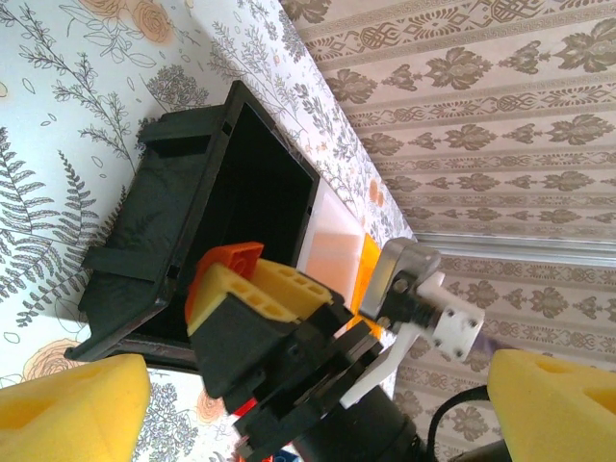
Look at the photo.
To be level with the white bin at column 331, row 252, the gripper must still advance thirty centimetres.
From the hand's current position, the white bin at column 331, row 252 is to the right.
